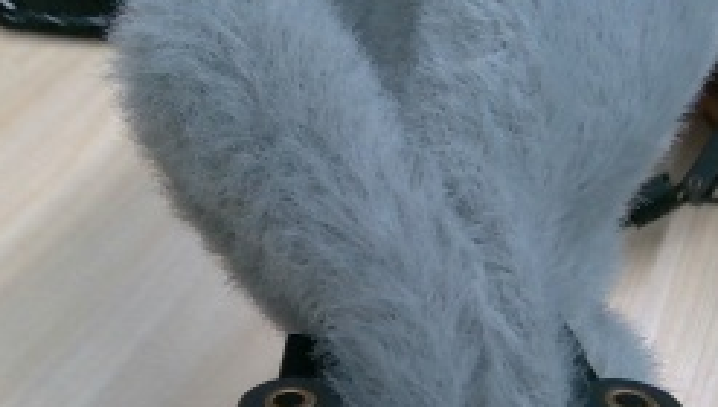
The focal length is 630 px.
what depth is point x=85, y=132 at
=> Depth: 28.8cm.
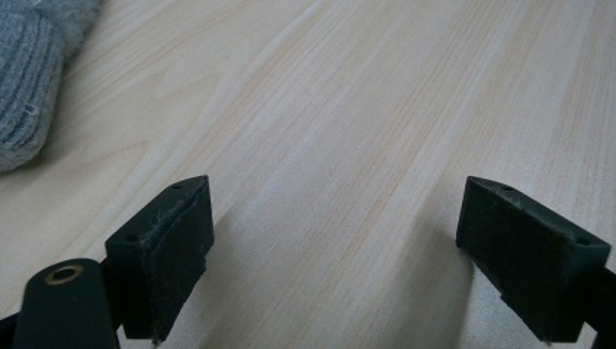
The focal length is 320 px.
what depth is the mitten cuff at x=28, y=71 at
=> Depth: 10.9cm.
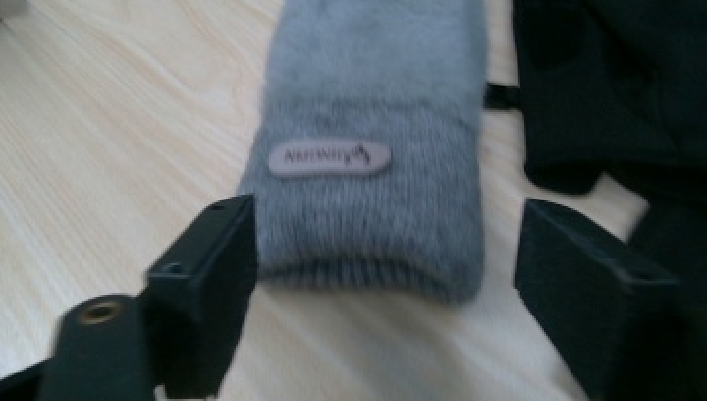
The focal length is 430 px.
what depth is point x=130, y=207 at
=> Depth: 16.5cm.
